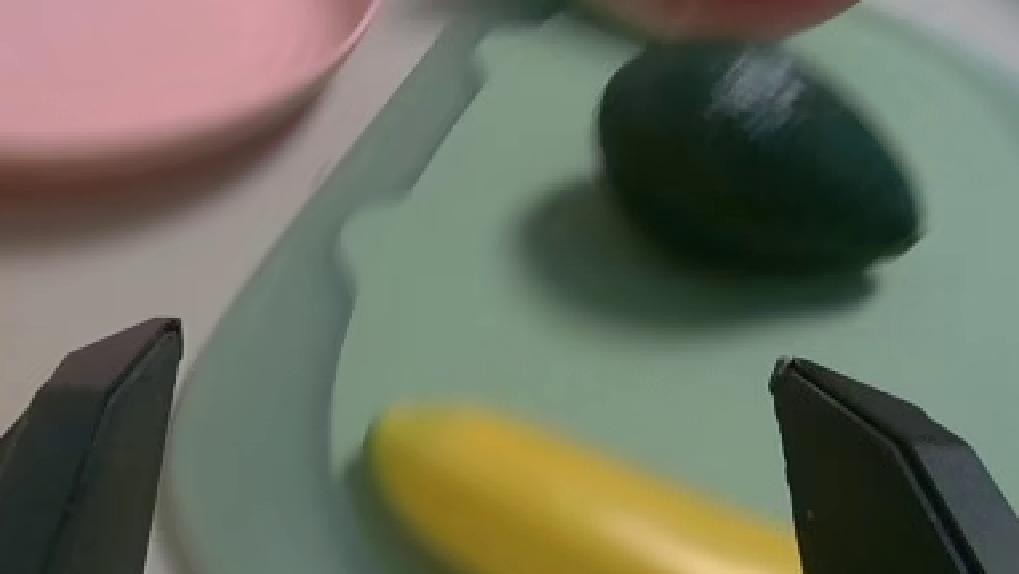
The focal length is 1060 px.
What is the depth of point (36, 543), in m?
0.083
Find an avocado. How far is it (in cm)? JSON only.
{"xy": [737, 156], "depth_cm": 25.8}
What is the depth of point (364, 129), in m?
0.316
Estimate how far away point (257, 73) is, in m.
0.320
